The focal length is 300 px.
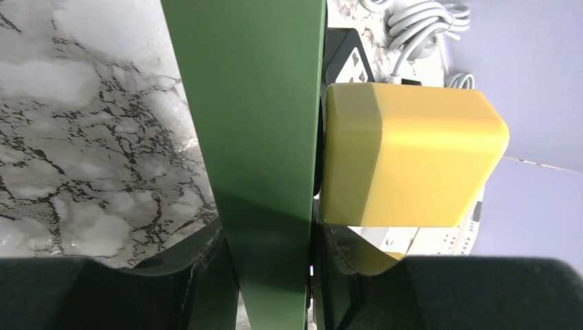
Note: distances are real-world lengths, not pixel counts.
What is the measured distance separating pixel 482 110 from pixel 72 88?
5.70 inches

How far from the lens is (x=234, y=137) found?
0.070 metres

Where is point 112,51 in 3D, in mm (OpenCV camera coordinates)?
(-77, -49, 125)

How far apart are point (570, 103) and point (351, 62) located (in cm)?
49.4

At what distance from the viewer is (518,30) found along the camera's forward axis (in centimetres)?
38.7

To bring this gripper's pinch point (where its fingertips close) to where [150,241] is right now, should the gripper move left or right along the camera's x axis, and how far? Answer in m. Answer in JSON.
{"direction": "left", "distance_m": 0.071}

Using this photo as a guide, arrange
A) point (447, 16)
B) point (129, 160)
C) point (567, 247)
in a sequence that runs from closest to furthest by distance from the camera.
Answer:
point (129, 160) < point (447, 16) < point (567, 247)

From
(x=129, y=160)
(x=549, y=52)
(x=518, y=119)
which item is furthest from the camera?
(x=518, y=119)

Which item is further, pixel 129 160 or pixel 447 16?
pixel 447 16

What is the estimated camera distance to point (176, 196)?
0.167 metres

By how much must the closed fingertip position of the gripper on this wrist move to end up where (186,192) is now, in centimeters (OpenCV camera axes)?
(-5.5, -0.5, 2.2)

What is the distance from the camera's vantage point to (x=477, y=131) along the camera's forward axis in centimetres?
7.2

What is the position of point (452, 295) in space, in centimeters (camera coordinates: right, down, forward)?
(1.7, 1.4, 3.1)

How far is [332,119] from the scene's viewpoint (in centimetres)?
7.4

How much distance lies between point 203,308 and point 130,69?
4.44 inches

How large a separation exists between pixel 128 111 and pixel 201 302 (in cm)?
10.6

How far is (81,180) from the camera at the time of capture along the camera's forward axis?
0.128 metres

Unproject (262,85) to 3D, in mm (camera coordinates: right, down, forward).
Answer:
(-6, -17, 61)

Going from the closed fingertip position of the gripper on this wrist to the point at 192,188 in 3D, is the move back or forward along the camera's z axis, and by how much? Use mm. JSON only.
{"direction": "forward", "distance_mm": 24}

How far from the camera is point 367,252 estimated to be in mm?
81

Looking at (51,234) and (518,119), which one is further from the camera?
(518,119)

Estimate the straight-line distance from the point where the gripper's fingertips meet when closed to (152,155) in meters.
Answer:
0.069

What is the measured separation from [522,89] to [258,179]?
59.1 centimetres

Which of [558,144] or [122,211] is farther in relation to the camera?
[558,144]

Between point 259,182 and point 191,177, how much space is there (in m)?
0.105

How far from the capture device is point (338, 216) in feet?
0.302

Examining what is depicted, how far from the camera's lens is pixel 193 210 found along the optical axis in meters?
0.178
